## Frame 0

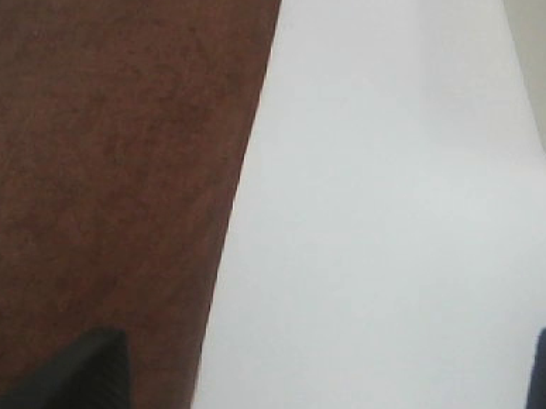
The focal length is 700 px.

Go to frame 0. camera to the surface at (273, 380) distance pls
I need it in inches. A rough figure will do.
17 inches
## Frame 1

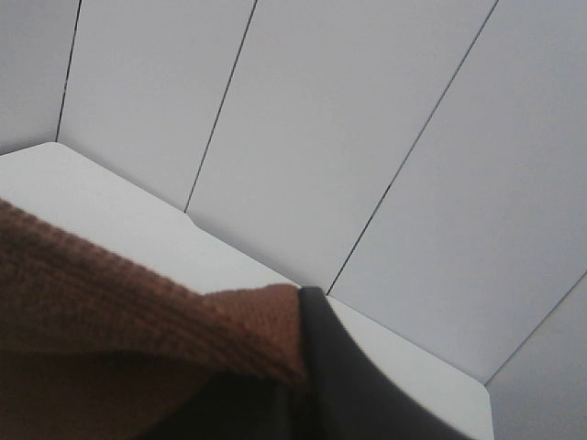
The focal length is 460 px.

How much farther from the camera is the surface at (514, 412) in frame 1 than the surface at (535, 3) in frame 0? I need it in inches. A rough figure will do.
11 inches
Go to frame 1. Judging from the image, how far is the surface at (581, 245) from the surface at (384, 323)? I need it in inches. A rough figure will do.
13 inches
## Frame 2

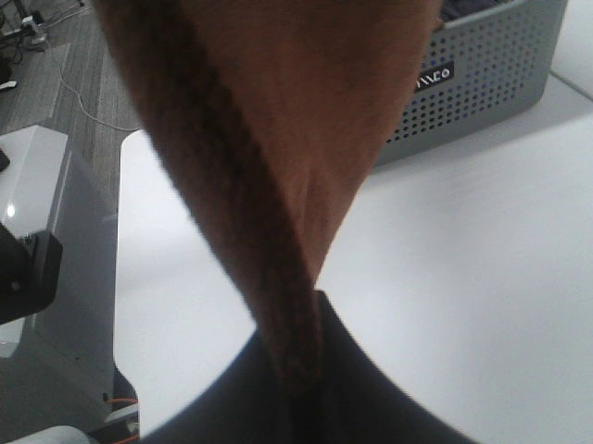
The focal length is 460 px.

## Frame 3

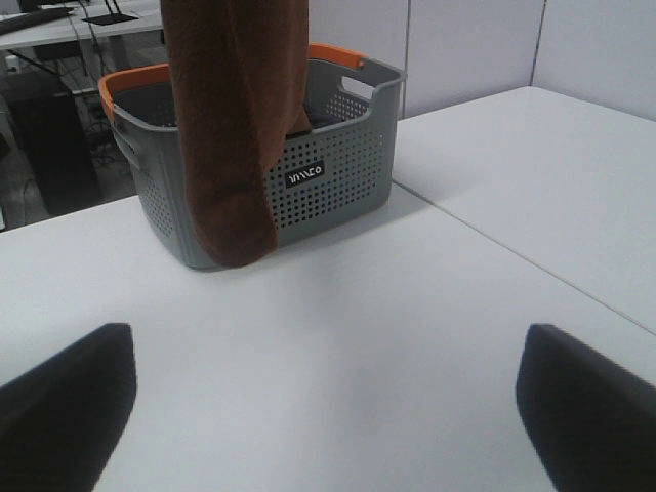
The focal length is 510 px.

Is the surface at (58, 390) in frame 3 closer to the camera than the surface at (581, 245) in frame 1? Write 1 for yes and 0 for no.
1
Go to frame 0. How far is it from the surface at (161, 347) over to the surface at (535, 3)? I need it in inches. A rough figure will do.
14 inches
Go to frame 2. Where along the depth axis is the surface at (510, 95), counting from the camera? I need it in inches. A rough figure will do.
18 inches
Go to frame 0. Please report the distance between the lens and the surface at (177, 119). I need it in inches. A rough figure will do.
22 inches
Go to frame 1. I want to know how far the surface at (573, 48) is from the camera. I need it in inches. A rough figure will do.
22 inches
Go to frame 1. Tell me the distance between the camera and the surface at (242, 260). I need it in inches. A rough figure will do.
31 inches
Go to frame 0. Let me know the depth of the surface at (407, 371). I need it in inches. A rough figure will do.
16 inches
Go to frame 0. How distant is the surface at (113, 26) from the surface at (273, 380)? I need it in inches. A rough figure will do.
14 inches
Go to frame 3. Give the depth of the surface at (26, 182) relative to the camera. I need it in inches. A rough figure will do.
85 inches
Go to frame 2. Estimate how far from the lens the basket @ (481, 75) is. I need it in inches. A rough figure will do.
17 inches
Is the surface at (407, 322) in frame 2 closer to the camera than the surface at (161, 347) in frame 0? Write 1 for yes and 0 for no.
1
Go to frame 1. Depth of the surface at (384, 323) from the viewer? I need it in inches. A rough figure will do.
32 inches
